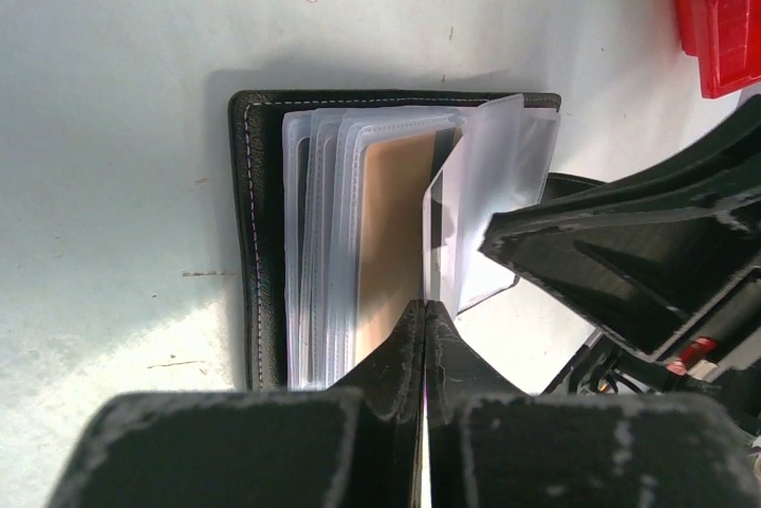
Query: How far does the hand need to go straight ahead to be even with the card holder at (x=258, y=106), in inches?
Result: 0.7 inches
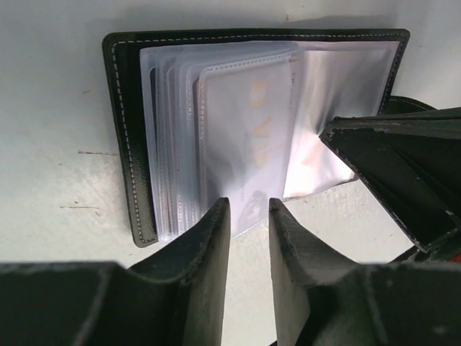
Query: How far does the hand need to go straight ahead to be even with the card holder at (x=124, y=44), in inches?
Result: 0.9 inches
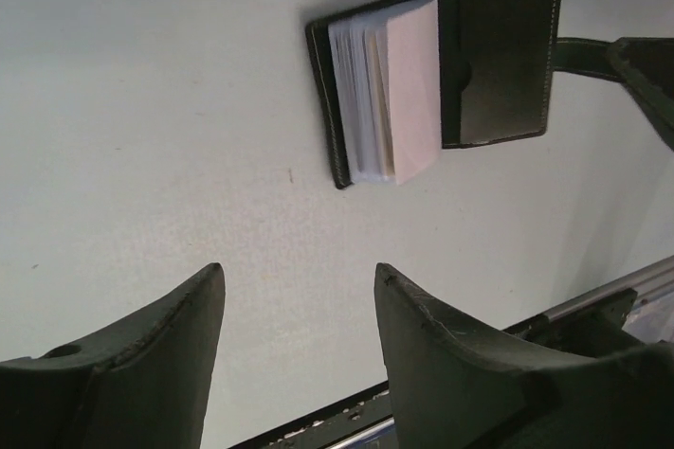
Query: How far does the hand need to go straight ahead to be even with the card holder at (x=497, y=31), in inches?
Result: 6.0 inches
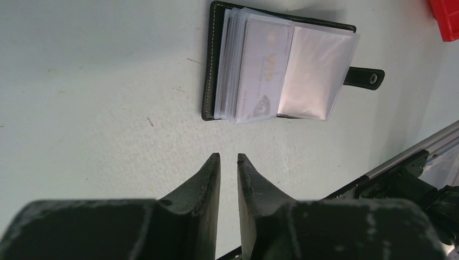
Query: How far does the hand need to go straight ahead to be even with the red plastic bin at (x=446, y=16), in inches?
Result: 8.0 inches
